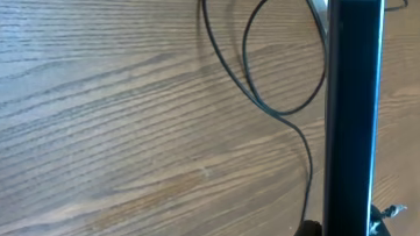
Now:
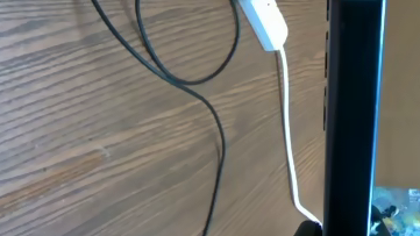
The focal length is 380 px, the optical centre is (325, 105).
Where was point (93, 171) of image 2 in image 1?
[194, 188]
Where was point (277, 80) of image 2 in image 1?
hidden
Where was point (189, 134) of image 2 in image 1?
[275, 161]
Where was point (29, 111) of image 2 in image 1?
[152, 130]
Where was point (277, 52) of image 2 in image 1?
hidden
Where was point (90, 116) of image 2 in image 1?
[197, 139]
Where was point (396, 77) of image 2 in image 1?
out of view
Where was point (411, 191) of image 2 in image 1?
out of view
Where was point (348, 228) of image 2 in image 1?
on the gripper
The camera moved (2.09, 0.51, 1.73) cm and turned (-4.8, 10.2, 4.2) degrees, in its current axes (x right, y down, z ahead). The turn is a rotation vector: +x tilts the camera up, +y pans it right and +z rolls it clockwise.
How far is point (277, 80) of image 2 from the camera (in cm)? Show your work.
Same point in image 1: hidden, so can't triangulate
Depth by eye ~ 67.7 cm
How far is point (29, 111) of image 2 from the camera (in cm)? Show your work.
Same point in image 1: (152, 130)
Lens distortion: too large to triangulate
Depth by eye ~ 32.5 cm
